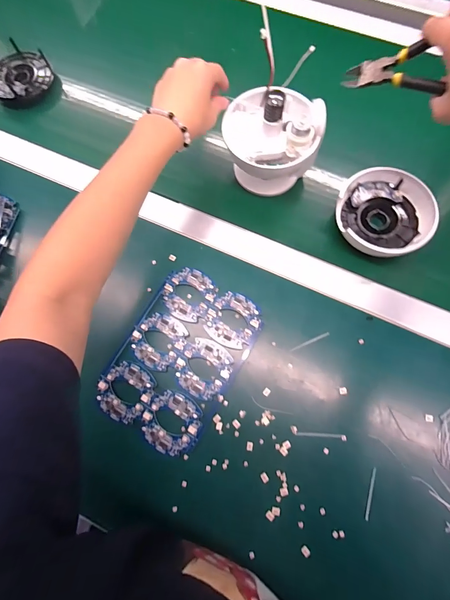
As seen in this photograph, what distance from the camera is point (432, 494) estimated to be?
331 millimetres

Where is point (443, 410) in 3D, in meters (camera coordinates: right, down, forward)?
(0.250, 0.126, 0.351)

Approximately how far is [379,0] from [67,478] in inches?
30.83

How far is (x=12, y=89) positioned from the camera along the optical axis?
470mm

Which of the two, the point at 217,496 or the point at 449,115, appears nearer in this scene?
the point at 449,115

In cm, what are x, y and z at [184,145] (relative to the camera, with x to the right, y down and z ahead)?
(-4.2, -16.1, 31.9)

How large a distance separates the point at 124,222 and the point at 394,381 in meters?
0.346

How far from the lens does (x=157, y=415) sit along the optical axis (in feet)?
1.164

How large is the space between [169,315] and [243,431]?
0.163m

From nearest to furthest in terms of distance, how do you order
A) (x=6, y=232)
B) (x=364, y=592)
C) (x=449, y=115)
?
(x=449, y=115) → (x=364, y=592) → (x=6, y=232)

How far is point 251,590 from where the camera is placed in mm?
236

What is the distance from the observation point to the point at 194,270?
397 mm

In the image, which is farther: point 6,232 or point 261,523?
point 6,232

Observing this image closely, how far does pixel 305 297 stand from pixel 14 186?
1.754 ft

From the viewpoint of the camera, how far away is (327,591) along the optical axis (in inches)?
12.13

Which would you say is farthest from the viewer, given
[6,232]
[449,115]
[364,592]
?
[6,232]

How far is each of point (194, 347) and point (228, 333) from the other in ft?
0.146

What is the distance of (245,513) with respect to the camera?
0.335 m

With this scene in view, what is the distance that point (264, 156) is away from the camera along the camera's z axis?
381mm

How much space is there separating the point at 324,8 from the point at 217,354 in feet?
1.937

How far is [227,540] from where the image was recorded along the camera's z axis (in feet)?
1.081

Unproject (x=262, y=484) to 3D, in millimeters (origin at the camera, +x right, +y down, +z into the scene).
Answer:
(42, 205, 339)
